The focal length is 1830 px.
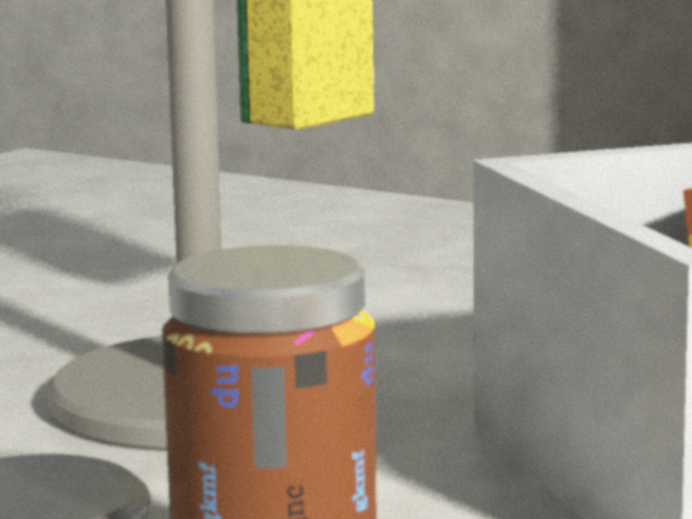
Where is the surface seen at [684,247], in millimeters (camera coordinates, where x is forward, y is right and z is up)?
(628, 115, 4)

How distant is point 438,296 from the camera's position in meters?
1.032

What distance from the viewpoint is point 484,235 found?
2.577 ft

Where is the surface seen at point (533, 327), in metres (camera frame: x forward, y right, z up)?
(0.741, 0.075, -0.027)

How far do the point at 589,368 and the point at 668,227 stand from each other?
143mm

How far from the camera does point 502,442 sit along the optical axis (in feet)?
2.577

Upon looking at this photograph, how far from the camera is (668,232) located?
2.665 ft

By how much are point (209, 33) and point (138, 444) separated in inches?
7.24

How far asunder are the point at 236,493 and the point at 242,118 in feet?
1.171

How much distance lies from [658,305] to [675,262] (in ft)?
0.071

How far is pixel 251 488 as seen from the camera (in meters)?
0.574

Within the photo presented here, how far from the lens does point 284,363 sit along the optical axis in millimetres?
565

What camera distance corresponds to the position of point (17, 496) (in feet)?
2.111

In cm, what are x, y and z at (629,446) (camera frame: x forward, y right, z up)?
(66.2, 10.2, -6.7)

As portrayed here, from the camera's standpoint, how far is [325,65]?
0.888 metres

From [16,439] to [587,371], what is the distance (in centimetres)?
26.7

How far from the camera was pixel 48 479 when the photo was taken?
660 mm
